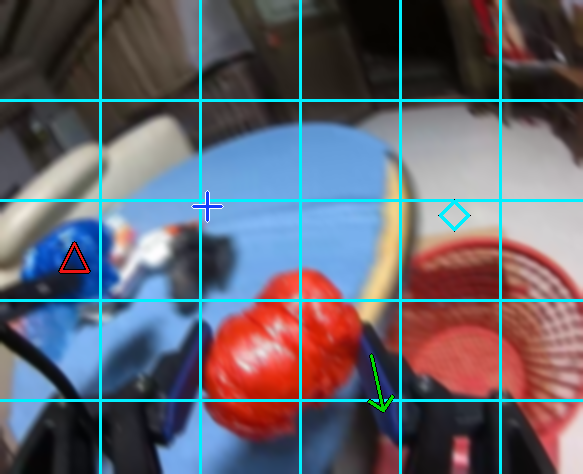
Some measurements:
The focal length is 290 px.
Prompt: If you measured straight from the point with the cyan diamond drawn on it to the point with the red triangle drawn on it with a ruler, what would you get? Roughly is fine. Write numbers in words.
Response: One thousand two hundred sixty-two millimetres.

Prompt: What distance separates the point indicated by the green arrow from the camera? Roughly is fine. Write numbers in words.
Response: Seventy-two millimetres.

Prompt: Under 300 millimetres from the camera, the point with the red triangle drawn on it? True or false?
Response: True.

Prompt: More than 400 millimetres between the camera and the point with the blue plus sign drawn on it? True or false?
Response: True.

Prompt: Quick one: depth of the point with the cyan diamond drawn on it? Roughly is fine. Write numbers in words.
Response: One thousand eighty-six millimetres.

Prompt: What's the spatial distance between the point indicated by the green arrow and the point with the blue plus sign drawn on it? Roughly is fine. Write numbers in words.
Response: Four hundred fifty-six millimetres.

